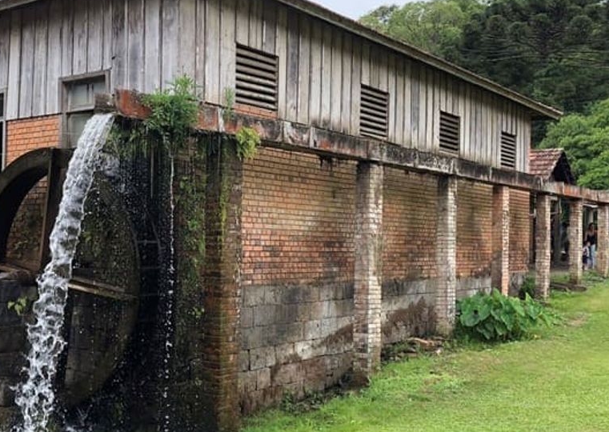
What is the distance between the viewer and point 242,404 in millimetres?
7217

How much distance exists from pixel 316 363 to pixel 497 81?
88.2 feet

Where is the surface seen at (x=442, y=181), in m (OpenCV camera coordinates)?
(1.86, -0.46, 10.00)

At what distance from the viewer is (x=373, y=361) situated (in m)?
8.23

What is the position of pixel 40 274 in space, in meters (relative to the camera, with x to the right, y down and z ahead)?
(-2.82, 0.62, 7.49)

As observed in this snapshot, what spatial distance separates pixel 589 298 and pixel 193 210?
30.6 feet

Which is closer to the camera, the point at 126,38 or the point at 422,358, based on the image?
the point at 126,38

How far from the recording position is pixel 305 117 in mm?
8622

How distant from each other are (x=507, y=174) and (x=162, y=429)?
6785 millimetres

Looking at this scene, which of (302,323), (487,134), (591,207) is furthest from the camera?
(591,207)

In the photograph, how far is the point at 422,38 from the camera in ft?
126

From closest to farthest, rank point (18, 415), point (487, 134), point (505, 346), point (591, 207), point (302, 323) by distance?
point (18, 415), point (302, 323), point (505, 346), point (487, 134), point (591, 207)

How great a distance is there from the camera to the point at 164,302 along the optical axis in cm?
713

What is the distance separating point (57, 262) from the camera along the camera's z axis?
6.83 m

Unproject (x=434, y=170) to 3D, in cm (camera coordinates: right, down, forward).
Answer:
(161, -56, 925)

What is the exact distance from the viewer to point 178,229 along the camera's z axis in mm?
7010

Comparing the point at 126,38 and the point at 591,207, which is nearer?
the point at 126,38

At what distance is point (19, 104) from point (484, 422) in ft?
20.6

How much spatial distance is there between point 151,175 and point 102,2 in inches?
78.7

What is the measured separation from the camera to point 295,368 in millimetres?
7945

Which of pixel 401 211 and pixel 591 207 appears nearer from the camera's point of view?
pixel 401 211

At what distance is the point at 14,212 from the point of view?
27.2 ft

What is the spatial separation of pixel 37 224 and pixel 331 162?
11.8ft
